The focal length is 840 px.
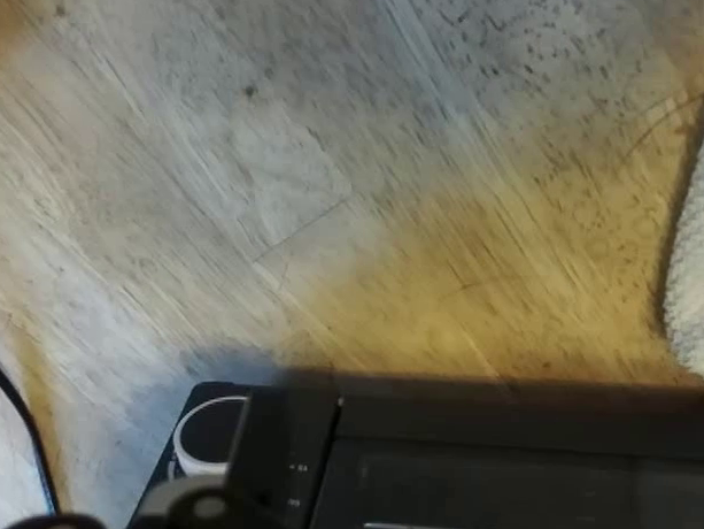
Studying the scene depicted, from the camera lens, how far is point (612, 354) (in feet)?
1.235

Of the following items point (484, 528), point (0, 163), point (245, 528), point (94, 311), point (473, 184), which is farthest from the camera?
point (94, 311)

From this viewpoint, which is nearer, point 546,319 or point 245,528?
point 245,528

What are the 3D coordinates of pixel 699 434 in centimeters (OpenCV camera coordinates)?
(14.2, 6.9, 34.0)

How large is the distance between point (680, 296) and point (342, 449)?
0.496ft

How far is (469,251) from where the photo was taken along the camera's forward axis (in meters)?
0.368

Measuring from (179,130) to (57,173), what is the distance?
6.7 centimetres

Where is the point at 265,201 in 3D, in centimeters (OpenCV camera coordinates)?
(-3.8, -2.8, 37.8)

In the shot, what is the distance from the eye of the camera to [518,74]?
32.7 cm

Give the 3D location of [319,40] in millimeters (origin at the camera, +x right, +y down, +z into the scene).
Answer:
(-13, -88, 337)

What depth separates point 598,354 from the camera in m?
0.378

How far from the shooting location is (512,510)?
32.4cm

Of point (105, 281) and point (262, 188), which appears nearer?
point (262, 188)

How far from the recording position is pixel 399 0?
0.324 meters

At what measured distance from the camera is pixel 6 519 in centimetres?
51.7

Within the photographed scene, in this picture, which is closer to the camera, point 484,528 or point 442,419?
point 484,528

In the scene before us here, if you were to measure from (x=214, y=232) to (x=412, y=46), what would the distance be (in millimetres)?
127

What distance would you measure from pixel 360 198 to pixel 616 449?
5.90 inches

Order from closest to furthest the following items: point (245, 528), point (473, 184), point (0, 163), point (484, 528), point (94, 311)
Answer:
point (245, 528) → point (484, 528) → point (473, 184) → point (0, 163) → point (94, 311)

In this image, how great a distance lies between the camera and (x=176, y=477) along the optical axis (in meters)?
0.344

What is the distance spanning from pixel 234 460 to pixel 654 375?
293mm

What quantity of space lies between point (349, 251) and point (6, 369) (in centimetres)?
21.2

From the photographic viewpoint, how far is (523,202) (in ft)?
1.153
